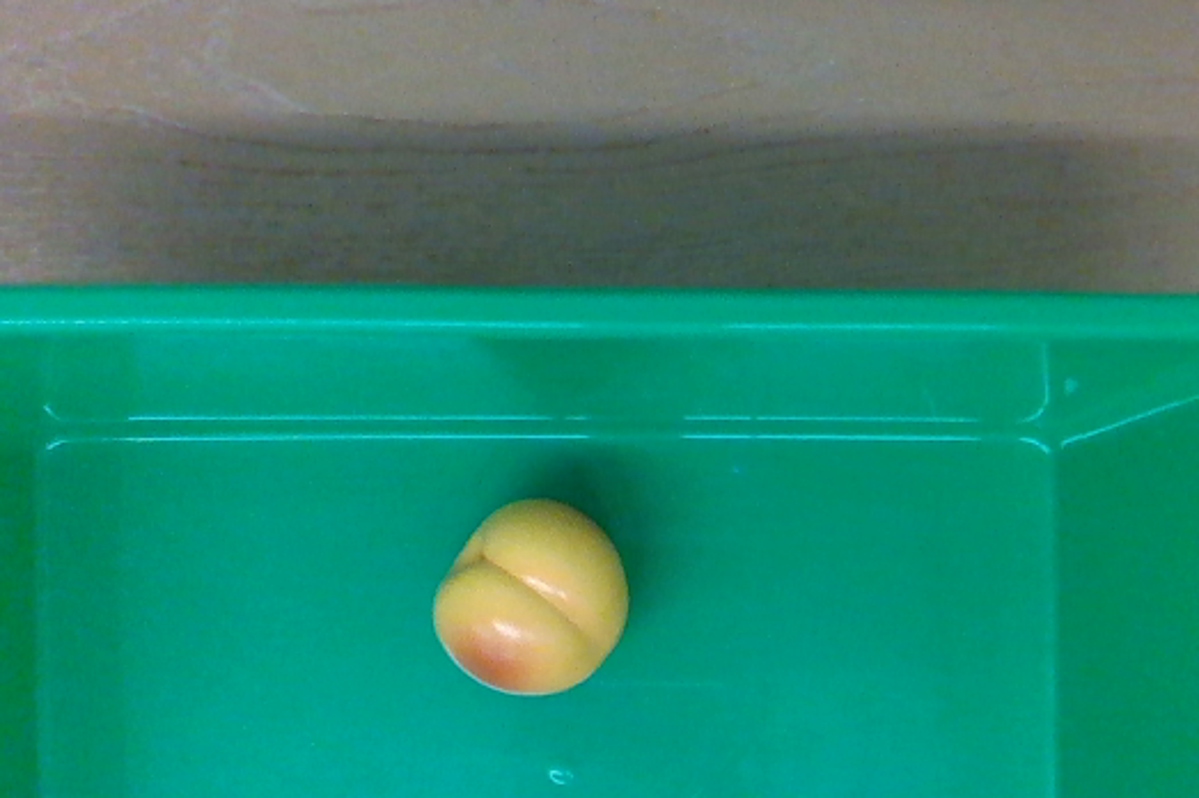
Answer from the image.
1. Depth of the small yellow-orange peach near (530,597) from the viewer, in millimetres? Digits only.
429
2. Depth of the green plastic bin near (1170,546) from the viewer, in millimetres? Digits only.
414
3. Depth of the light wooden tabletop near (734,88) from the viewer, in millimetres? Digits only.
482
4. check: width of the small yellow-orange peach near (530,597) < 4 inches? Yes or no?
Yes.
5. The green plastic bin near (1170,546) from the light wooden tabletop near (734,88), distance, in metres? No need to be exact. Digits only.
0.21
